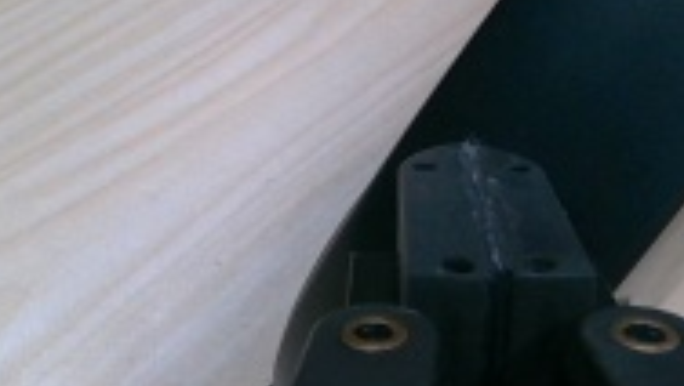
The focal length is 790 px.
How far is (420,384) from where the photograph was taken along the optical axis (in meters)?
0.07

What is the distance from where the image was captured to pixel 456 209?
9.7 cm

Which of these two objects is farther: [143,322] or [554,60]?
[143,322]

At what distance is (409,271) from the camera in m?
0.08

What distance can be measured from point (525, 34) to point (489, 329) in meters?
0.06

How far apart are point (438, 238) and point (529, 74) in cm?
4.3

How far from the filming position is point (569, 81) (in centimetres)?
11.7

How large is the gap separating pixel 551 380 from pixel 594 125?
0.05 metres

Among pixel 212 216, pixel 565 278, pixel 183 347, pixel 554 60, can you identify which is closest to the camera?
pixel 565 278

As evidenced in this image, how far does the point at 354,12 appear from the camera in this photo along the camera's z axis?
0.26m

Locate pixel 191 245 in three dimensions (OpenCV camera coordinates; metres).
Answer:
(-0.039, 0.014, 0.210)

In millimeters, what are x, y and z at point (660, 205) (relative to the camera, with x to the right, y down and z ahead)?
(47, 2, 113)

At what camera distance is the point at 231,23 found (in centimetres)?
25.3

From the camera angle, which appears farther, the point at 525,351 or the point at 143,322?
the point at 143,322

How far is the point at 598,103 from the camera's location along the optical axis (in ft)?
0.38

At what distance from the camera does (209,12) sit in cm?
25.5

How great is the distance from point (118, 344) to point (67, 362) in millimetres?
12

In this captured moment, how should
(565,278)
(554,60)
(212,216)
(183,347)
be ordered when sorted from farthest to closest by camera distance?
(212,216)
(183,347)
(554,60)
(565,278)

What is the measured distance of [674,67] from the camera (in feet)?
0.36

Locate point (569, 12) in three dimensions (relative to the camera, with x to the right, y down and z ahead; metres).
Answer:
(0.034, -0.027, 0.117)

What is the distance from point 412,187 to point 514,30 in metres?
0.04

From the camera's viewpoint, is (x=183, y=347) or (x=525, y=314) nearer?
(x=525, y=314)

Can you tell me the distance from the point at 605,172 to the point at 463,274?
0.04 metres
